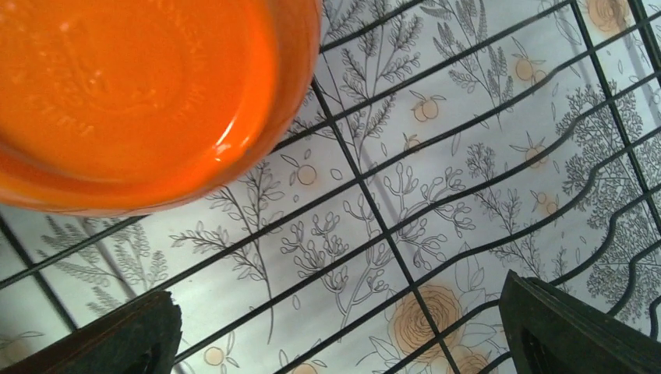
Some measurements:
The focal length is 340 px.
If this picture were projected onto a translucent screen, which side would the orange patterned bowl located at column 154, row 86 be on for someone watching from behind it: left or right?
right
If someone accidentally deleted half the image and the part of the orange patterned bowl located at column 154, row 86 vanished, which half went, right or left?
left
